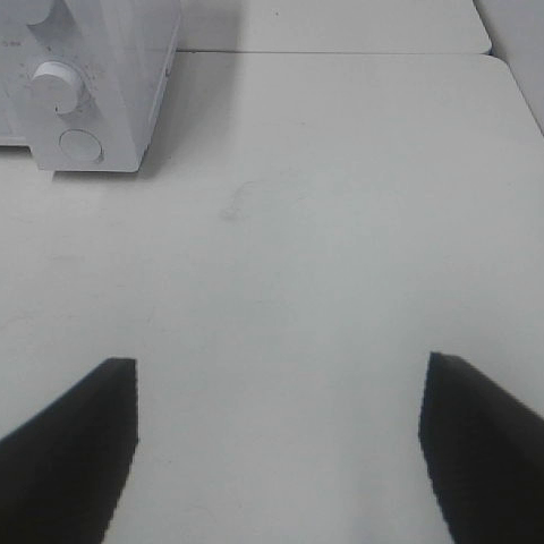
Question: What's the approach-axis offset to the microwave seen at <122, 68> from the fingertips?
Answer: 390 mm

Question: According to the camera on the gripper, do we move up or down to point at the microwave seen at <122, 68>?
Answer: Up

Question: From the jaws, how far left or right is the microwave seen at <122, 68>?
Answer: Left by 121 mm

